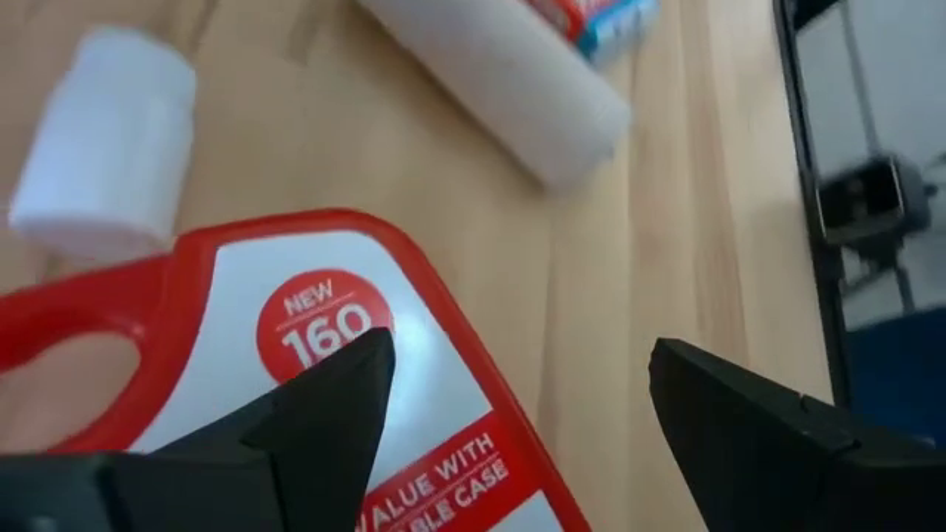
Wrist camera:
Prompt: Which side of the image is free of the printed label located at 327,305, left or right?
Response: right

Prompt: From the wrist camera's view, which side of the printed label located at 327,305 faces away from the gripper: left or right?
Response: left

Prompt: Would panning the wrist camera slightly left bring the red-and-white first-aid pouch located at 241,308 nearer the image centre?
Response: yes

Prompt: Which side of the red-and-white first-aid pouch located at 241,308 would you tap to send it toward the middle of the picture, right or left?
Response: left

